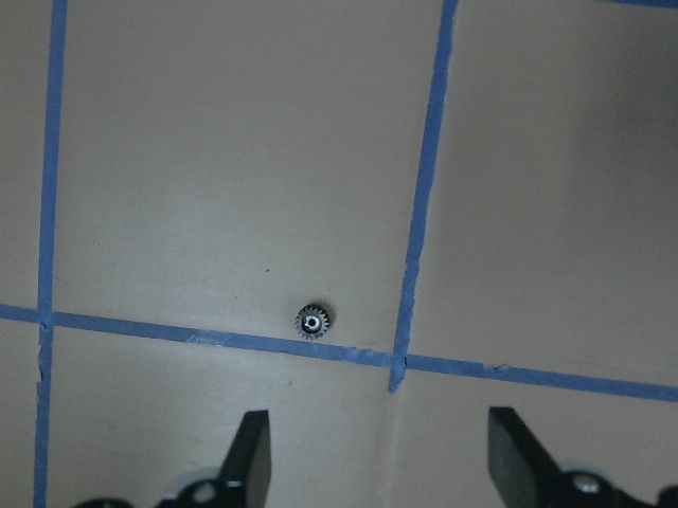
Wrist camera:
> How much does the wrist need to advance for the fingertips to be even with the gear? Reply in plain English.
It's 0.16 meters.
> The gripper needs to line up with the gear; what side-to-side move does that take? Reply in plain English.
Just about 0.03 meters to the left.
